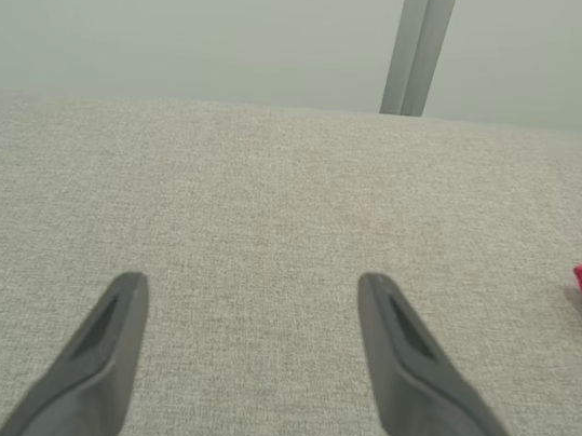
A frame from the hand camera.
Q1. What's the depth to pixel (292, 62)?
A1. 0.754 m

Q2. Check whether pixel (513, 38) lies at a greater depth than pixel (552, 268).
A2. yes

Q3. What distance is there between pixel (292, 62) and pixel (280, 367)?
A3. 0.601 m

